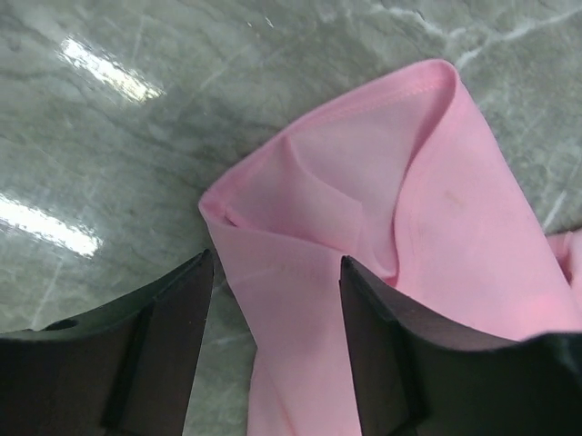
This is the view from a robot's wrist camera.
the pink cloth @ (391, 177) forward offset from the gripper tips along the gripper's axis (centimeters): 7.3
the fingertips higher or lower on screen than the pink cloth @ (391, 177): lower
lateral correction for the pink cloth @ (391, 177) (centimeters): right 6.5
